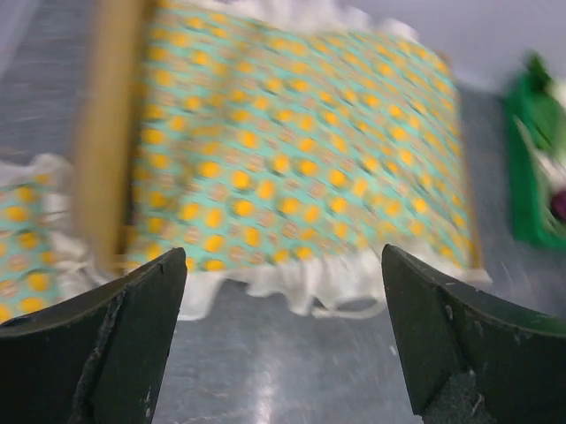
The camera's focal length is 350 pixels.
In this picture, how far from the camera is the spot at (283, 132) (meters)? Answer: 0.387 m
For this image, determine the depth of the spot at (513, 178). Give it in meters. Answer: 0.697 m
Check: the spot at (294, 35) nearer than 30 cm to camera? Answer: no
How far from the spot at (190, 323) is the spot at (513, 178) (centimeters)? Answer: 66.9 cm
